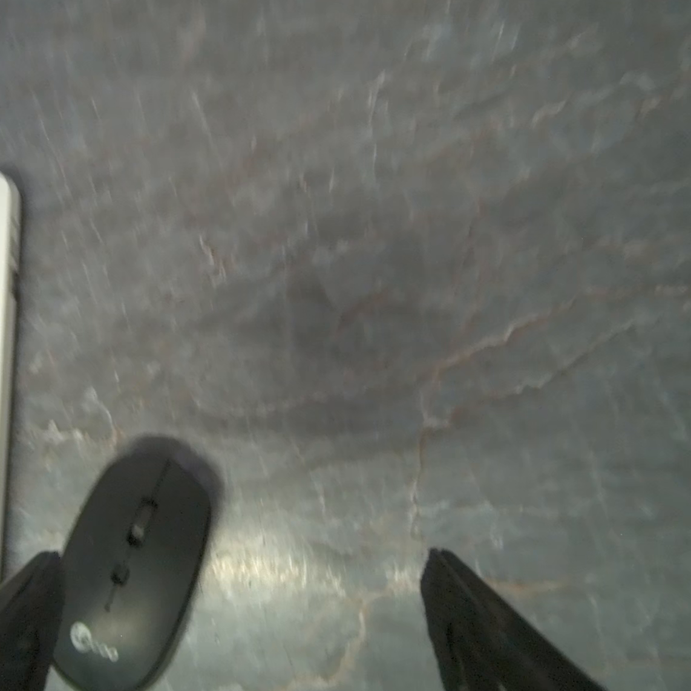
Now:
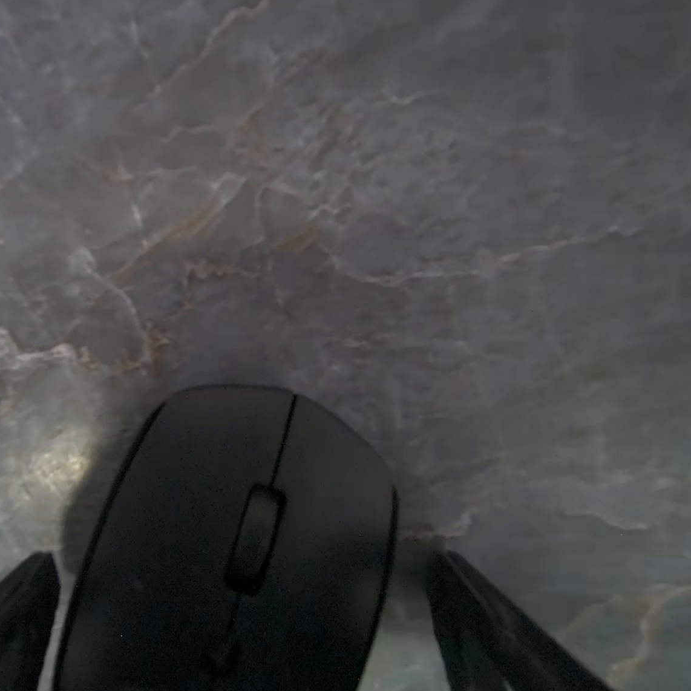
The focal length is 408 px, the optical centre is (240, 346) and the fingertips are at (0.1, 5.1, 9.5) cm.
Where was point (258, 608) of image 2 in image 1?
[139, 553]
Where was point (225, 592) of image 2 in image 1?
[126, 545]
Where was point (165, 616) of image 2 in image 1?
[100, 559]
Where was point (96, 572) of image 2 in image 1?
[74, 536]
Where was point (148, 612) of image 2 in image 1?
[93, 556]
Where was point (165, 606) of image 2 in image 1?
[100, 549]
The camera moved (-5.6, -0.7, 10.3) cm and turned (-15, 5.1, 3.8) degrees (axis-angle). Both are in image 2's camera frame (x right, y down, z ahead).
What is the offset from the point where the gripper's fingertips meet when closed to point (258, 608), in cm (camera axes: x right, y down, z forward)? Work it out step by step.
Match in image 1: (139, 553)
Lens distortion: small
Corrected for the turn = (139, 553) rotated by (15, -5.1, -3.8) degrees = (120, 442)
Parallax in y = 442 − 608 = -166 px
Pixels from centre = 442 − 346 = 96 px
Depth = (focal length × move down − pixels from centre × move ahead) ÷ parallax = (408 × (-0.7) − 96 × 10.3) ÷ (-166) = (-285.6 − 988.8) ÷ (-166) = -1274.4 ÷ (-166) = 7.7 cm
Right of the camera ≈ 0.3 cm
Down from the camera ≈ 4.6 cm
From the fingertips = (right, down, depth) − fingertips = (0.3, 4.6, 7.7) − (0.1, 5.1, 9.5) = (0.2, -0.5, -1.8) cm
Between the fingers? maybe
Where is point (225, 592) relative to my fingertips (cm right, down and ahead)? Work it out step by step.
Match in image 1: (126, 545)
Lens distortion: small
Corrected for the turn = (126, 545) rotated by (15, -5.1, -3.8) degrees = (107, 436)
Parallax in y = 436 − 592 = -156 px
Pixels from centre = 436 − 346 = 90 px
Depth = (focal length × move down − pixels from centre × move ahead) ÷ parallax = (408 × (-0.7) − 90 × 10.3) ÷ (-156) = (-285.6 − 927) ÷ (-156) = -1212.6 ÷ (-156) = 7.8 cm
Right of the camera ≈ -0.3 cm
Down from the camera ≈ 4.4 cm
From the fingertips = (right, down, depth) − fingertips = (-0.3, 4.4, 7.8) − (0.1, 5.1, 9.5) = (-0.4, -0.7, -1.7) cm
Between the fingers? maybe
